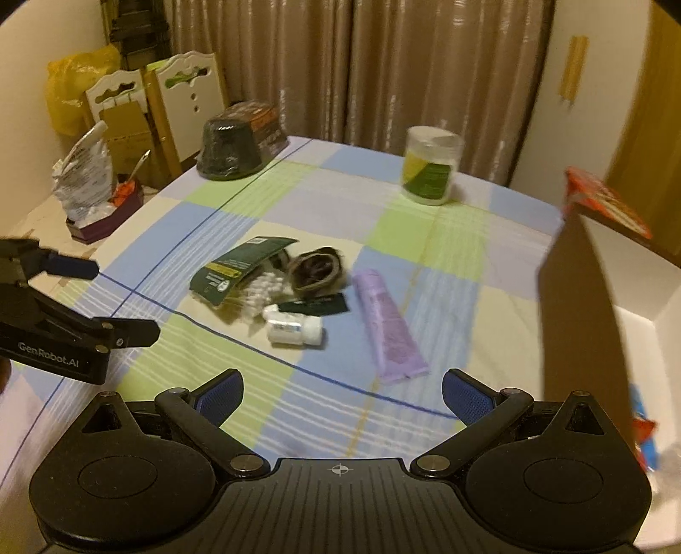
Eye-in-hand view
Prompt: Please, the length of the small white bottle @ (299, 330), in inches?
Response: 2 in, roughly.

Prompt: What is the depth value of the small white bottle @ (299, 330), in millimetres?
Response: Estimated at 268 mm.

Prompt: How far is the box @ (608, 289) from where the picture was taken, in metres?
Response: Somewhere near 0.18 m.

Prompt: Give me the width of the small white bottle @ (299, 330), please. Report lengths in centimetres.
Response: Approximately 3 cm.

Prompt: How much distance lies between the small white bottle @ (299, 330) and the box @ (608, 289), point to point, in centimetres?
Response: My estimate is 26 cm.

